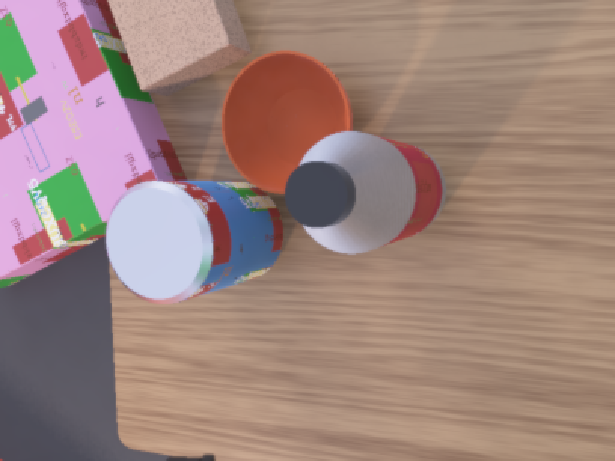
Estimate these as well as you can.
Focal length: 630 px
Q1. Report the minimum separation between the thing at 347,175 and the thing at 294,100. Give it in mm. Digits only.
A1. 6

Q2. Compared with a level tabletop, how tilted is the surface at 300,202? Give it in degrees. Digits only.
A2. 0

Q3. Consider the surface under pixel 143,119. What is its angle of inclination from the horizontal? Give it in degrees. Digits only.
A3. 90

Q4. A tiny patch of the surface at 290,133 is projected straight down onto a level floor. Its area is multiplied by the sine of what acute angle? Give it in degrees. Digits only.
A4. 90

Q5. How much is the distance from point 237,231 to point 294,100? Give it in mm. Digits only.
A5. 113

